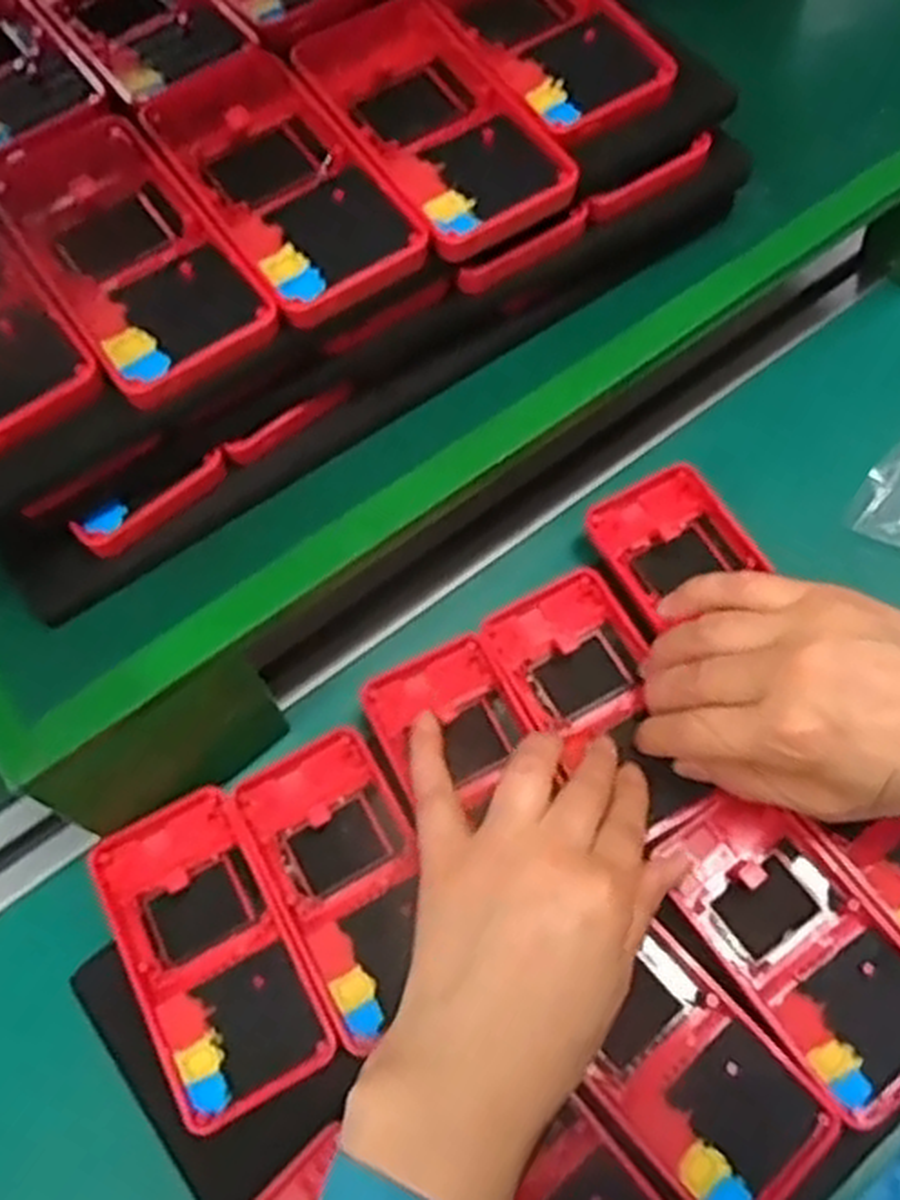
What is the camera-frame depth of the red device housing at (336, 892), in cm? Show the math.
Edge pixels: (255, 773), (376, 1042)
Real span across the line of sight ≈ 12.1 cm
Span in pixels = √((376 - 255)² + (1042 - 773)²) = 295 px
Focal length ≈ 1010 px
Distance from the camera = focal length × real span / span in pixels = 1010 × 12.1 / 295 = 41.4 cm
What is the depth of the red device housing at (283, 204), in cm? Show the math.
Edge pixels: (205, 68), (376, 296)
Real span across the line of sight ≈ 10.8 cm
Span in pixels = √((376 - 205)² + (296 - 68)²) = 285 px
Distance from the camera = focal length × real span / span in pixels = 1010 × 10.8 / 285 = 38.3 cm
